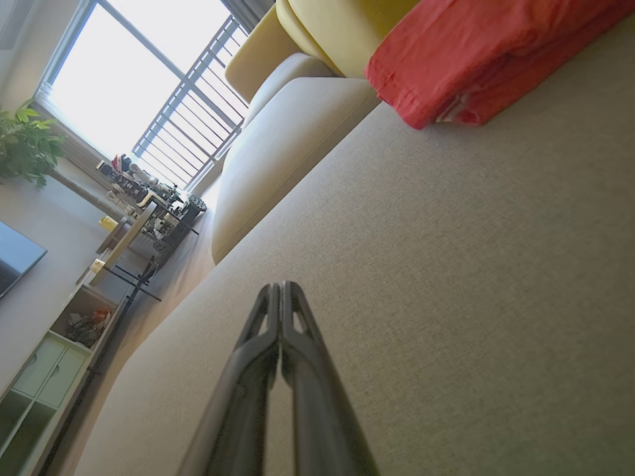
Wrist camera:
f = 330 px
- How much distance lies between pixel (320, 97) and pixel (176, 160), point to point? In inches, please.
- 149.3 inches
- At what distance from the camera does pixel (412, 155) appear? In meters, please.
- 0.305 meters
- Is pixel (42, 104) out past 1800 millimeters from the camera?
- yes
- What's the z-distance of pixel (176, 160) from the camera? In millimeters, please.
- 4152 millimeters
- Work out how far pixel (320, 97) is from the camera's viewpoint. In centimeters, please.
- 90.4 centimeters
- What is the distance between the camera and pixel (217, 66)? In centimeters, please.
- 371.8 centimeters
